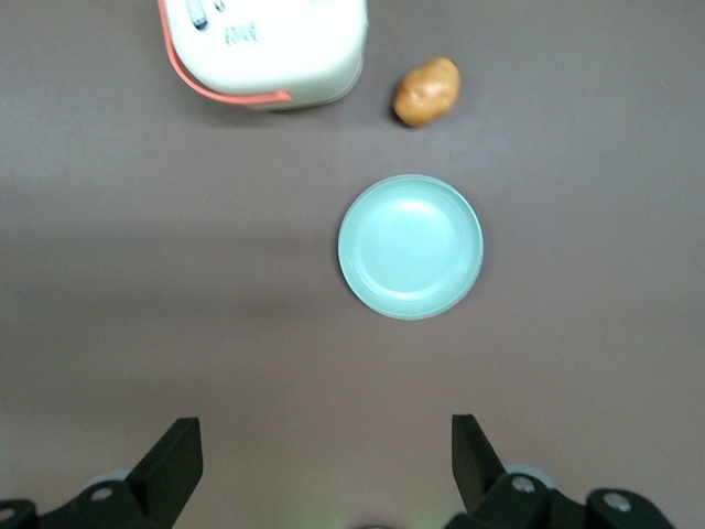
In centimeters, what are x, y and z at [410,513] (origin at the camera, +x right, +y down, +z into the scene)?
(8.9, 41.6, 70.7)

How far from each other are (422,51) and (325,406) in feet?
1.757

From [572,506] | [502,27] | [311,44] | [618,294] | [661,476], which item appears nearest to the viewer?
[572,506]

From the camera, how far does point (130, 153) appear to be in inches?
23.33

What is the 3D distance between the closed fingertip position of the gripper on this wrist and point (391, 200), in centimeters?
46.6

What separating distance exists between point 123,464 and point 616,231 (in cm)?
85.2

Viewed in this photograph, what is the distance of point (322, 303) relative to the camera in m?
0.634

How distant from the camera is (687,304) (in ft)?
2.060

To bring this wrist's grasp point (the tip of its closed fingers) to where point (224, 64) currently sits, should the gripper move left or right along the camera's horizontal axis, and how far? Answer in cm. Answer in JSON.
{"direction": "left", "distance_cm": 11.7}

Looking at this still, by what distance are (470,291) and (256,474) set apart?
458 millimetres

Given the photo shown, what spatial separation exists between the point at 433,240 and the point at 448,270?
49 mm

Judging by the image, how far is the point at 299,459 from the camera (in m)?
0.687

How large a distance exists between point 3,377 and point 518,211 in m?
0.830

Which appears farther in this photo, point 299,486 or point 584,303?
point 299,486

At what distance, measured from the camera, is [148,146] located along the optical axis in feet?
1.936

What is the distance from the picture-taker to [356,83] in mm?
571

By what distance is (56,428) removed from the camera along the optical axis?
68.1cm

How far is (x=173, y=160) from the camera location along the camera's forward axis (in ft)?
1.948

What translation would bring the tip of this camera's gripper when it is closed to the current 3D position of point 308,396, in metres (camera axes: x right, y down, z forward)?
(-0.066, 0.152, 0.510)

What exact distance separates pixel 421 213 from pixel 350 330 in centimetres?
20.3

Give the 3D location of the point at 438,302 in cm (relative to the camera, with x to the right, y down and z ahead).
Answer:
(11.8, 5.4, 61.6)

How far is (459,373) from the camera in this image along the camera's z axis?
654 millimetres

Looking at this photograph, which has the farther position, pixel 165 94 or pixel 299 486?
pixel 299 486

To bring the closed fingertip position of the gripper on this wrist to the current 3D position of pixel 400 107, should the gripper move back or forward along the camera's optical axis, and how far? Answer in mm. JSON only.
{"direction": "forward", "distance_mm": 381}

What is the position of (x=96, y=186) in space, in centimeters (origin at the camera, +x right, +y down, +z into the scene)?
(-37.4, -11.3, 60.3)

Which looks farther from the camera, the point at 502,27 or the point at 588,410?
the point at 588,410

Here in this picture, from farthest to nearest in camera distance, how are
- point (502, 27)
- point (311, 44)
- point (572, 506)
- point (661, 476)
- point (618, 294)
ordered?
point (661, 476), point (618, 294), point (502, 27), point (311, 44), point (572, 506)
